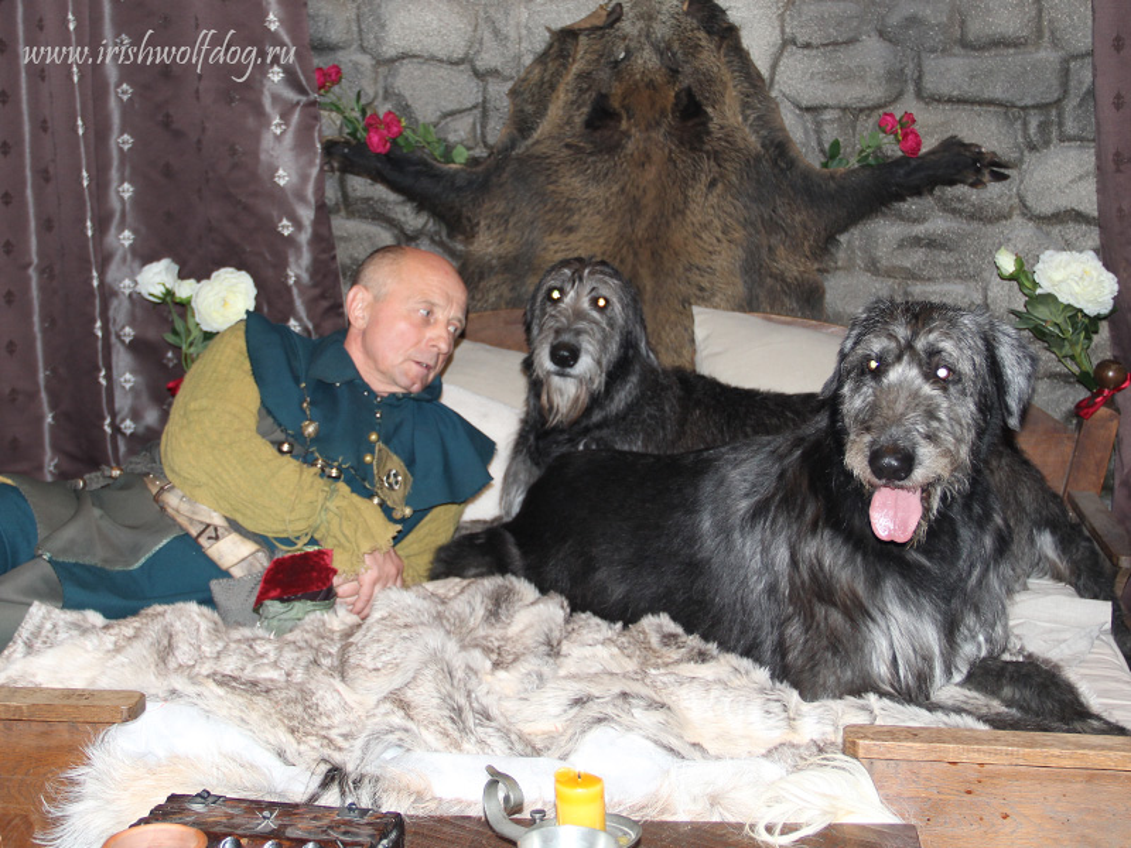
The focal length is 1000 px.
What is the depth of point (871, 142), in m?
3.914
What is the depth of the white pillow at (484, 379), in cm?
368.9
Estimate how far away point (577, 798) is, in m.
1.418
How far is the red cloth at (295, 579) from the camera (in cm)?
243.6
